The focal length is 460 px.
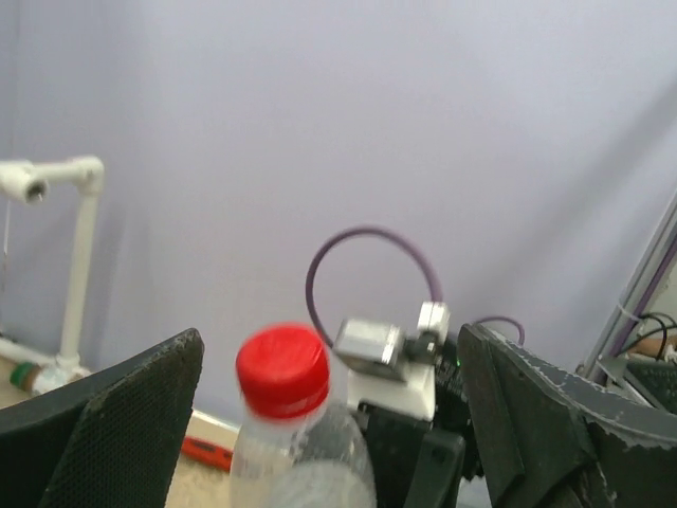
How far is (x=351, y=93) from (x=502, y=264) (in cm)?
34.2

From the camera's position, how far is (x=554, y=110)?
2.030ft

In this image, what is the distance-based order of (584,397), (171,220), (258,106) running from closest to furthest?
(584,397)
(258,106)
(171,220)

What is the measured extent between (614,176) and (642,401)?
12.05 inches

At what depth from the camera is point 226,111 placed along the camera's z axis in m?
0.71

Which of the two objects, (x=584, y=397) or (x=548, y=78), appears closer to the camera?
(x=584, y=397)

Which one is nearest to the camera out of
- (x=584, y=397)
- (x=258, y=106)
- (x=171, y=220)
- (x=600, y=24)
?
(x=584, y=397)

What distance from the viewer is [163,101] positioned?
72.5cm

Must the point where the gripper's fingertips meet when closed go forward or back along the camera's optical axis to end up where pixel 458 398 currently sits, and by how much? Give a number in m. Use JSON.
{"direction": "forward", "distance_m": 0.173}

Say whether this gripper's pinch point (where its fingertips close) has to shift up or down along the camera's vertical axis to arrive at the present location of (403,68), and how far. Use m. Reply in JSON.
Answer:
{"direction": "up", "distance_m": 0.288}

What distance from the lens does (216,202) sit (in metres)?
0.75

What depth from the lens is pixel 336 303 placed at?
0.76 m

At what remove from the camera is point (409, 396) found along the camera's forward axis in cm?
28.1

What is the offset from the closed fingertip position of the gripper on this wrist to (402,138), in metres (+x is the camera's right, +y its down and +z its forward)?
(0.094, -0.195, 0.521)

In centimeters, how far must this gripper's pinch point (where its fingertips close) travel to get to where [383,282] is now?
59.1

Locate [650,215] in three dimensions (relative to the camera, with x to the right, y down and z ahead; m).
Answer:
(0.448, -0.056, 0.631)

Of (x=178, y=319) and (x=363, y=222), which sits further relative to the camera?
(x=178, y=319)

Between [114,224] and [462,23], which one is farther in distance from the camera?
[114,224]

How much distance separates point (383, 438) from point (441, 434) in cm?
3.5

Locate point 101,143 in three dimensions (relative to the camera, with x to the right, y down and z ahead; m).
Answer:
(-0.389, -0.181, 0.765)

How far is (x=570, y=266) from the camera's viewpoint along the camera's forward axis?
0.67m

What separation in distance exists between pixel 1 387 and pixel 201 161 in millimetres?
476

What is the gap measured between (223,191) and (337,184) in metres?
0.19

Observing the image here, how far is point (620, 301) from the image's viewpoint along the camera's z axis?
65.5 cm

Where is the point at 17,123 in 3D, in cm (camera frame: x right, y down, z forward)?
(-53.7, -21.9, 78.5)

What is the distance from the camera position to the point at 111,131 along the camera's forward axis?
0.76 metres

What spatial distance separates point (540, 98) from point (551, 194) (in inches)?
5.33
